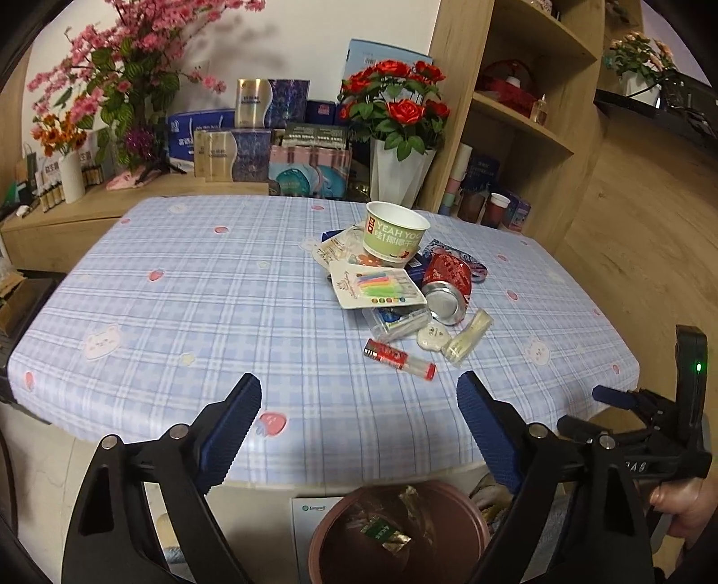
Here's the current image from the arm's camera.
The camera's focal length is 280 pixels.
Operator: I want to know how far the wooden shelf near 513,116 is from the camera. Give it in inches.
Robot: 20.2 inches
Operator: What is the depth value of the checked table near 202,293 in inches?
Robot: 13.1 inches
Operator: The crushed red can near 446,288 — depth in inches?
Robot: 13.4 inches
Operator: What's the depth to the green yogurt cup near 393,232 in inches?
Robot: 12.7 inches
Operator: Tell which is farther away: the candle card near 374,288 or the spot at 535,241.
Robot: The spot at 535,241
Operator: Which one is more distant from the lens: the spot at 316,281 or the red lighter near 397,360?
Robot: The spot at 316,281
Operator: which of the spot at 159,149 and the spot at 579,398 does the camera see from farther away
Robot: The spot at 159,149
